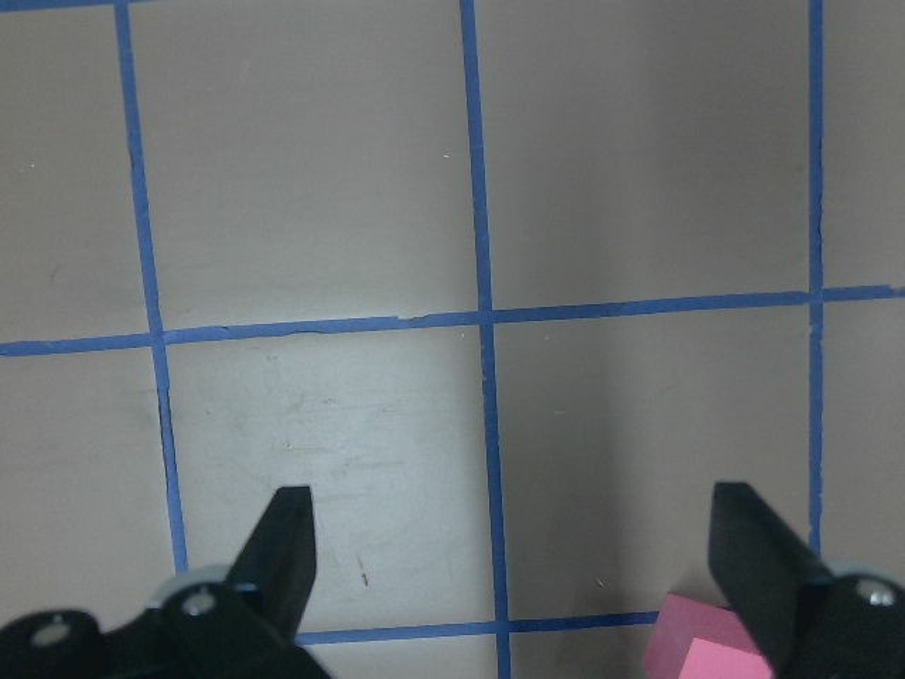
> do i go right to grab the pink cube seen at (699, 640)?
Yes
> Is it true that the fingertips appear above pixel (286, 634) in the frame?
Yes
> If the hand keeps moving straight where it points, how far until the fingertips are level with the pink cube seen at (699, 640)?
244 mm
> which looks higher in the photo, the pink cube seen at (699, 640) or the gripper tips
The gripper tips
